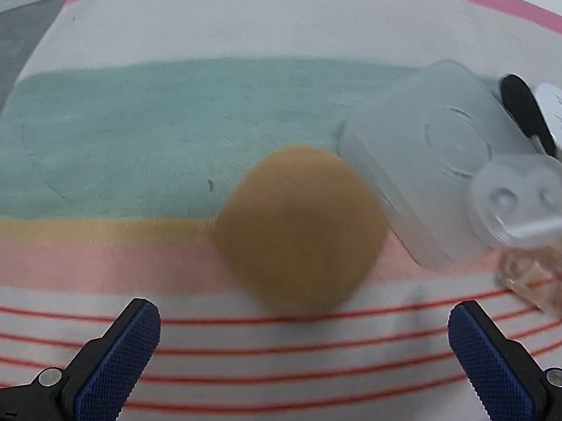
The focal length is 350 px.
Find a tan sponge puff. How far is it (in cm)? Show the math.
Position in the image: (299, 227)
Edges: (244, 176), (358, 289)
Size in pixels = √((358 - 244)² + (289 - 176)²) = 161 px
Physical size ≈ 6.3 cm
Distance = focal length × physical size / size in pixels = 350 × 6.3 / 161 = 13.7 cm
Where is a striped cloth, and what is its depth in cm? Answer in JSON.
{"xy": [192, 128], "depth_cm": 15.3}
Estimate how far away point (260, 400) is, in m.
0.122
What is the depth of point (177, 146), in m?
0.149
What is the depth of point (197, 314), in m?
0.129
